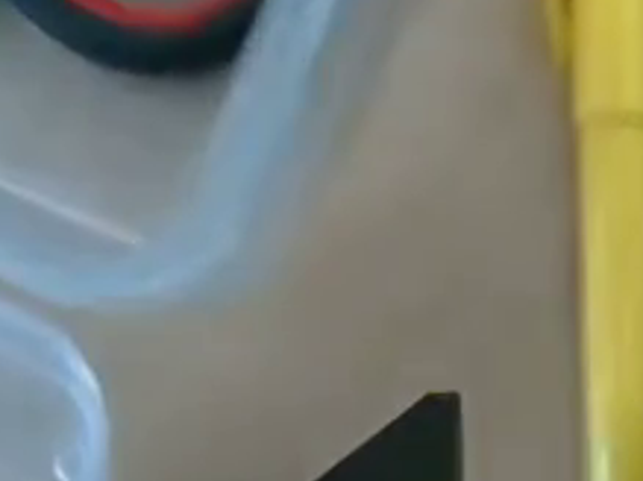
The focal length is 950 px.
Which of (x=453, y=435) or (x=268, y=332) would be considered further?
(x=268, y=332)

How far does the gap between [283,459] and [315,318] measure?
19 millimetres

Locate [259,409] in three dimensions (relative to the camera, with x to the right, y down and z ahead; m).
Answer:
(-0.008, 0.022, 0.128)

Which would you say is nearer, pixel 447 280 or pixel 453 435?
pixel 453 435

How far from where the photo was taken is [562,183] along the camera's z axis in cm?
12.5

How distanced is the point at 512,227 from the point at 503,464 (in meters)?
0.031

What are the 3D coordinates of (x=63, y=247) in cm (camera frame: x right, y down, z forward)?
(-3.3, 0.1, 13.5)

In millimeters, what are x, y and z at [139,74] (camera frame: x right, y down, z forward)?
(-24, -22, 136)

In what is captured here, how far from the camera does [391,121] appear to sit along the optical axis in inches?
5.12

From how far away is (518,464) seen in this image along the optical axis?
0.121 metres

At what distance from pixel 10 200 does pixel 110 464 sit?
38 mm

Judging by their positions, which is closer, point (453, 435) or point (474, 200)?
point (453, 435)

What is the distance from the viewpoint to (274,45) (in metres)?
0.134

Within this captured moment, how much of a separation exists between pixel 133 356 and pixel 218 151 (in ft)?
0.097

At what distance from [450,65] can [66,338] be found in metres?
0.063

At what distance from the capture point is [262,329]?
129mm

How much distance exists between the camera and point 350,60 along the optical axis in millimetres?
132

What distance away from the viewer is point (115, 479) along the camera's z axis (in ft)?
0.427

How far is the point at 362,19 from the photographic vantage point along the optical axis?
0.133 meters

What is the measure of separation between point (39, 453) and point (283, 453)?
0.105 ft

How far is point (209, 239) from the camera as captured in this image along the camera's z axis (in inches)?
5.20
